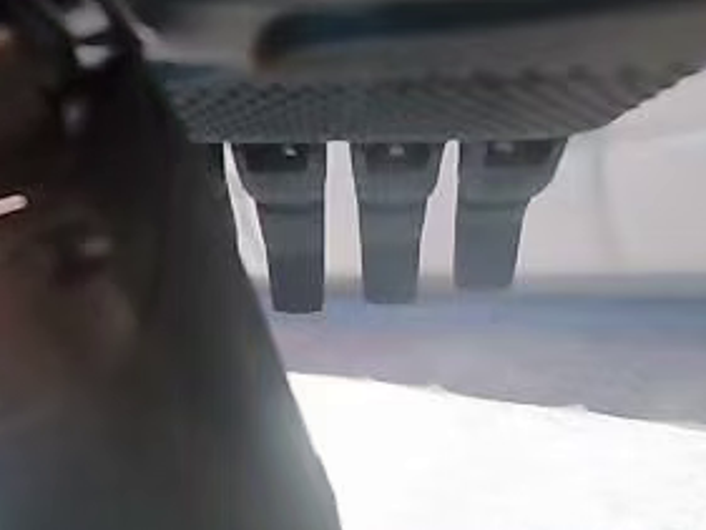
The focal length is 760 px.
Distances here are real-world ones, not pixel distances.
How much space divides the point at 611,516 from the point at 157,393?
2.060 feet

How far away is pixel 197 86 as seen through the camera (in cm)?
6.6

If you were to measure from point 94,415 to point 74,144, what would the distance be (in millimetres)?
22

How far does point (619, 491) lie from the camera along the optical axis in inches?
24.94

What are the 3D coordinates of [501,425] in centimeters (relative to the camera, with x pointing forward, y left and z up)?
(78.5, -15.4, -17.0)

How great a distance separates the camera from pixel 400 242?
159mm

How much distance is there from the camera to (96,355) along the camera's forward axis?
60 mm

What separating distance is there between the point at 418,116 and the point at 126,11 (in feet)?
0.097

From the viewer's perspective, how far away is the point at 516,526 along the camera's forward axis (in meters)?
0.647

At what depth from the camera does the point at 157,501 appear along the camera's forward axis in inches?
2.59

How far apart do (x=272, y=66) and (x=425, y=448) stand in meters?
0.778

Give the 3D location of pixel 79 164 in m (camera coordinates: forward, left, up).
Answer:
(0.059, 0.021, 0.008)

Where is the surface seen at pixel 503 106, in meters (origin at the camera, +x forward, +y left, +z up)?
(0.075, -0.014, 0.015)

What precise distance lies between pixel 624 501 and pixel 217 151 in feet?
2.079

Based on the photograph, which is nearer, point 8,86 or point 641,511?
point 8,86

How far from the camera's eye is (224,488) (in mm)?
70

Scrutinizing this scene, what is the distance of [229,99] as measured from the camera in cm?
6.9

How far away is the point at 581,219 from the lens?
2.561 feet

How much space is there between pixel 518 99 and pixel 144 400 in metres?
0.043

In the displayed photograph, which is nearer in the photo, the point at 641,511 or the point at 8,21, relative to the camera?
the point at 8,21
